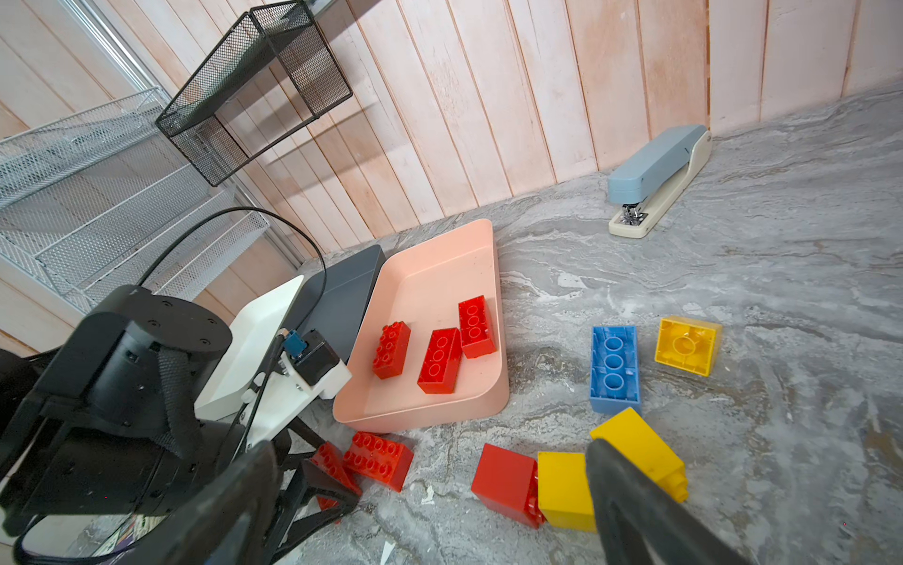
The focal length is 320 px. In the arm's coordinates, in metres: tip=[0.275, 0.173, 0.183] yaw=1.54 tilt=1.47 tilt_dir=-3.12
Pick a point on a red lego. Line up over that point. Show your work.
Red lego: pixel (506, 481)
Where the gripper would land: below the image
Gap right in the image: about -0.016 m
Gap up in the image: about 0.055 m
Image right, in the arm's axes = (cos(yaw), sin(yaw)) = (cos(1.54), sin(1.54)) = (0.031, 1.000)
Image up, in the arm's axes = (-sin(yaw), cos(yaw)) = (-1.000, 0.031)
Move = gap right * image right + gap up * image up = -0.016 * (0.031, 1.000) + 0.055 * (-1.000, 0.031) = (-0.055, -0.014) m
Goal = tip + move = (0.275, 0.173) + (-0.055, -0.014) = (0.220, 0.159) m
Length of the move = sqrt((-0.055)^2 + (-0.014)^2) = 0.057 m
Lined up before the move (within 0.02 m)? 0.057 >= 0.02, so no
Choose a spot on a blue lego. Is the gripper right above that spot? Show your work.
Blue lego: pixel (616, 366)
Where the gripper would land: below the image
Gap right in the image: about 0.084 m
Gap up in the image: about 0.119 m
Image right, in the arm's axes = (cos(yaw), sin(yaw)) = (cos(1.54), sin(1.54)) = (0.031, 1.000)
Image up, in the arm's axes = (-sin(yaw), cos(yaw)) = (-1.000, 0.031)
Move = gap right * image right + gap up * image up = 0.084 * (0.031, 1.000) + 0.119 * (-1.000, 0.031) = (-0.116, 0.088) m
Goal = tip + move = (0.275, 0.173) + (-0.116, 0.088) = (0.159, 0.261) m
Length of the move = sqrt((-0.116)^2 + 0.088^2) = 0.146 m
Lined up (within 0.02 m)? 0.146 >= 0.02, so no
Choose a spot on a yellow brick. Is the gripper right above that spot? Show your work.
Yellow brick: pixel (625, 430)
Where the gripper would land: below the image
Gap right in the image: about 0.066 m
Gap up in the image: about 0.063 m
Image right, in the arm's axes = (cos(yaw), sin(yaw)) = (cos(1.54), sin(1.54)) = (0.031, 1.000)
Image up, in the arm's axes = (-sin(yaw), cos(yaw)) = (-1.000, 0.031)
Move = gap right * image right + gap up * image up = 0.066 * (0.031, 1.000) + 0.063 * (-1.000, 0.031) = (-0.061, 0.068) m
Goal = tip + move = (0.275, 0.173) + (-0.061, 0.068) = (0.214, 0.241) m
Length of the move = sqrt((-0.061)^2 + 0.068^2) = 0.091 m
Lined up (within 0.02 m)? 0.091 >= 0.02, so no
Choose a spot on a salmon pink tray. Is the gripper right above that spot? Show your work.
Salmon pink tray: pixel (447, 269)
Where the gripper would land: below the image
Gap right in the image: about -0.051 m
Gap up in the image: about 0.358 m
Image right, in the arm's axes = (cos(yaw), sin(yaw)) = (cos(1.54), sin(1.54)) = (0.031, 1.000)
Image up, in the arm's axes = (-sin(yaw), cos(yaw)) = (-1.000, 0.031)
Move = gap right * image right + gap up * image up = -0.051 * (0.031, 1.000) + 0.358 * (-1.000, 0.031) = (-0.360, -0.040) m
Goal = tip + move = (0.275, 0.173) + (-0.360, -0.040) = (-0.085, 0.133) m
Length of the move = sqrt((-0.360)^2 + (-0.040)^2) = 0.362 m
Lined up (within 0.02 m)? 0.362 >= 0.02, so no
